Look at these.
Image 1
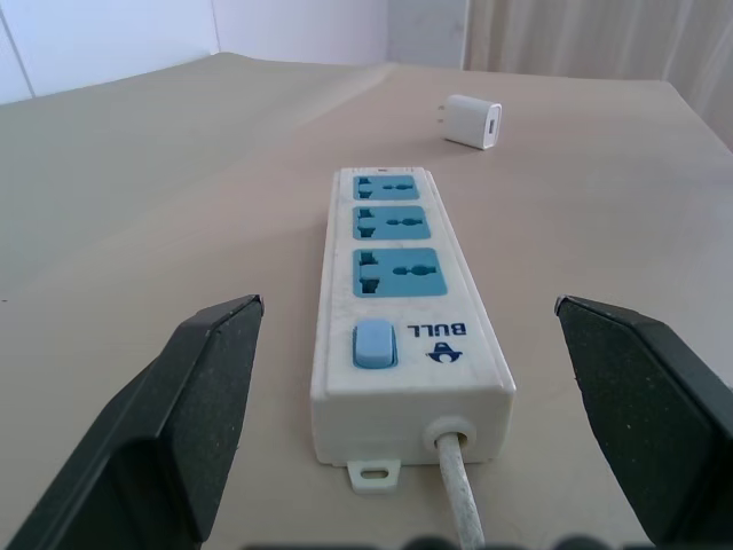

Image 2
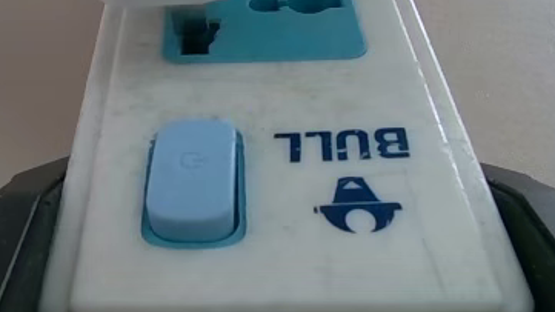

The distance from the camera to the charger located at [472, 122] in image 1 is 0.379 m.
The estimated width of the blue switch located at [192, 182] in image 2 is 0.011 m.
